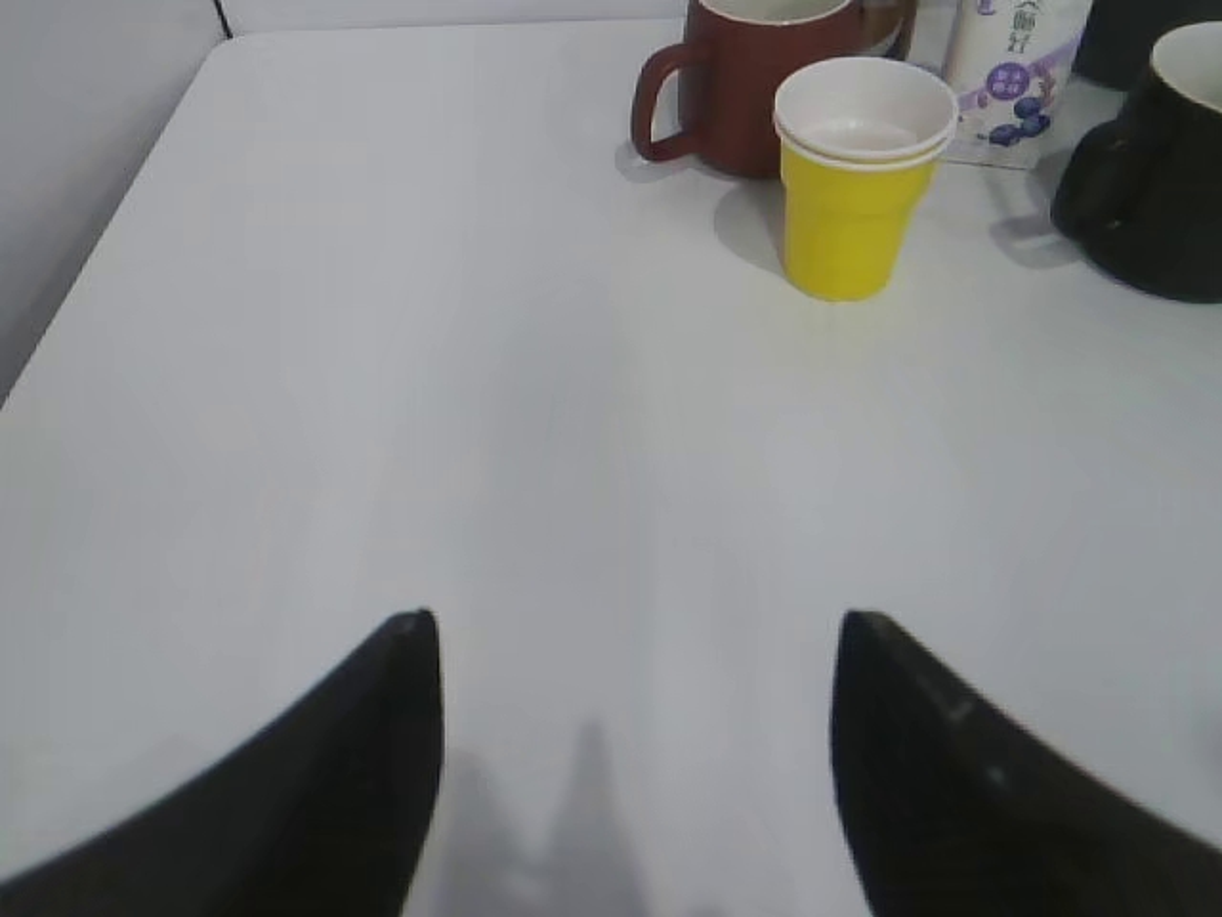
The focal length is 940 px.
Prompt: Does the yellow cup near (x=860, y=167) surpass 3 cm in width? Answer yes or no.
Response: Yes.

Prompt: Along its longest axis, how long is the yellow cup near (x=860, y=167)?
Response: 9.9 cm.

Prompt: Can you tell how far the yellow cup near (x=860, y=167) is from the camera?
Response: 36.2 cm.

